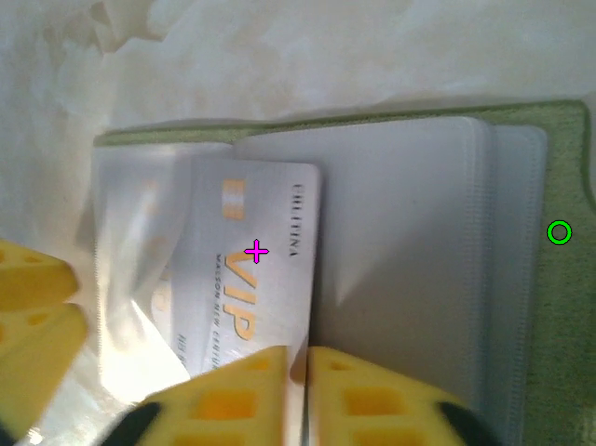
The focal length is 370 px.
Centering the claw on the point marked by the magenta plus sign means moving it 1.2 centimetres left and 2.4 centimetres up.
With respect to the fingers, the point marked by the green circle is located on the right.
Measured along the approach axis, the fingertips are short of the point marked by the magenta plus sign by 1.7 centimetres.
